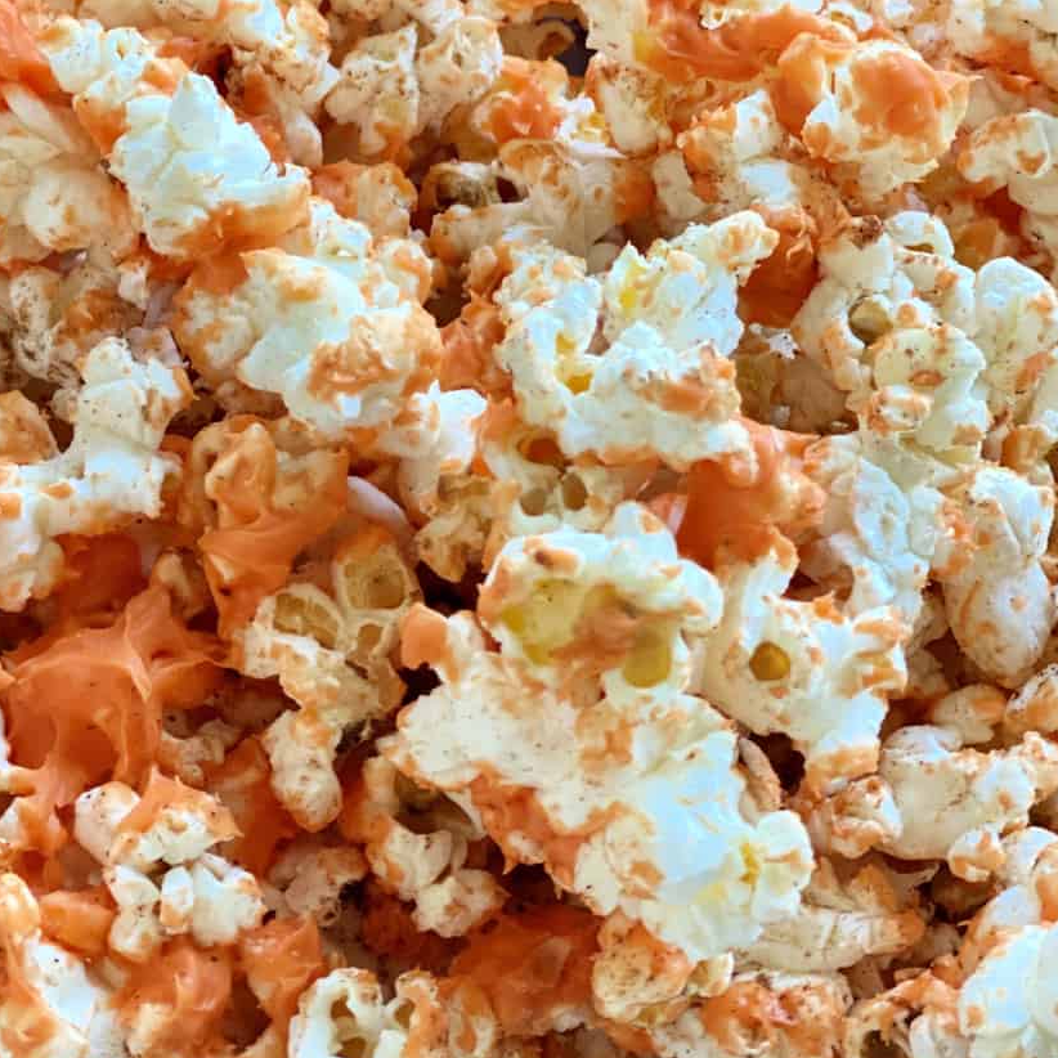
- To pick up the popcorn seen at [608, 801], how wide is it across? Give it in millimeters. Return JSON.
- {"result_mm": 24}
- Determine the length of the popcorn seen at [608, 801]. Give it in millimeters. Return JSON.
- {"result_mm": 48}
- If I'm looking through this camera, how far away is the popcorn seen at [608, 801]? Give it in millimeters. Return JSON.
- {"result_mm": 330}
